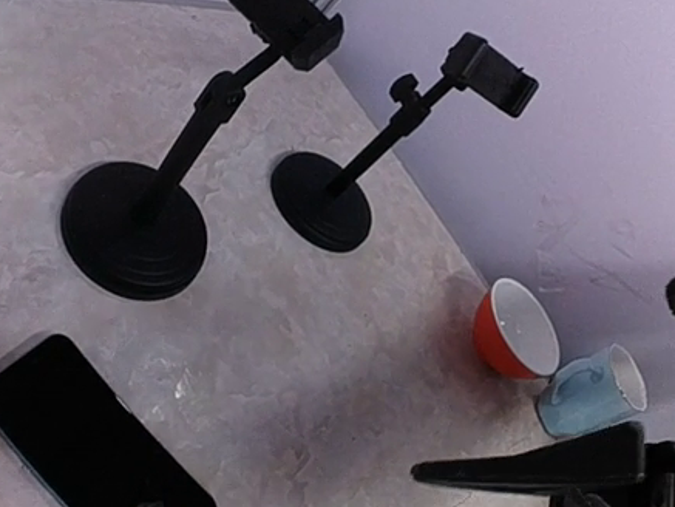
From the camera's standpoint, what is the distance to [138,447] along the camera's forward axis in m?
0.290

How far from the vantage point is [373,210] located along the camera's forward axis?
592 mm

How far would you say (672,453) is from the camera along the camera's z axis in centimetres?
16.4

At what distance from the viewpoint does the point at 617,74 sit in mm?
576

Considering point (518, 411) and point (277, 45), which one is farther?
point (518, 411)

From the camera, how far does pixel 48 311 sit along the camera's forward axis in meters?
0.308

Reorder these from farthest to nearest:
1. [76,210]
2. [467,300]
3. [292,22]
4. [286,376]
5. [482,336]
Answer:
[467,300]
[482,336]
[286,376]
[76,210]
[292,22]

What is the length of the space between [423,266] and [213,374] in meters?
0.303

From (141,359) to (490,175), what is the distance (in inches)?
20.94

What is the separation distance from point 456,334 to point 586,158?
0.925 ft

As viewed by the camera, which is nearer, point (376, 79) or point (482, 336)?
point (482, 336)

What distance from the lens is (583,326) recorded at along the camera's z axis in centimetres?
67.3

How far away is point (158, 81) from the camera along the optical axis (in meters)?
0.488

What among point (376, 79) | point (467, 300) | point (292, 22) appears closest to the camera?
point (292, 22)

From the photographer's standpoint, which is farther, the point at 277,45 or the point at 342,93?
the point at 342,93

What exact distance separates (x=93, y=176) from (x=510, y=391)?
1.540 ft

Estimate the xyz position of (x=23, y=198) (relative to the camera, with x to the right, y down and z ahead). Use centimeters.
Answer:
(-21.7, -3.9, 33.5)

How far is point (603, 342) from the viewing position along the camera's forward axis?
26.02 inches

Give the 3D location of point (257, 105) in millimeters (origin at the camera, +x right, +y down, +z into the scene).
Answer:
(-87, -158, 567)

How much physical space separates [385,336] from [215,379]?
0.606 ft

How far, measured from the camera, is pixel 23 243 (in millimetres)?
320

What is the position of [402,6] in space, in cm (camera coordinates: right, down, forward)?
(9.0, -35.4, 72.8)

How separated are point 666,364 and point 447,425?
0.352 m
